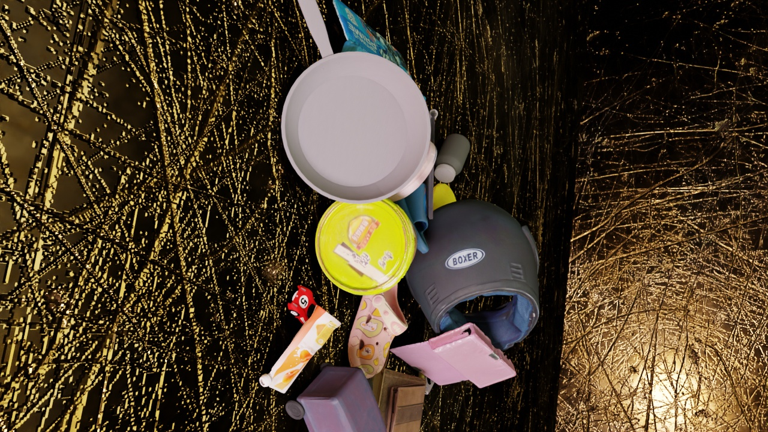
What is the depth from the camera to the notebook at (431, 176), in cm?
101.1
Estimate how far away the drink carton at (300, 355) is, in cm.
73.5
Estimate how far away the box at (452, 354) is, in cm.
106.9
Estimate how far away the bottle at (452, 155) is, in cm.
117.9
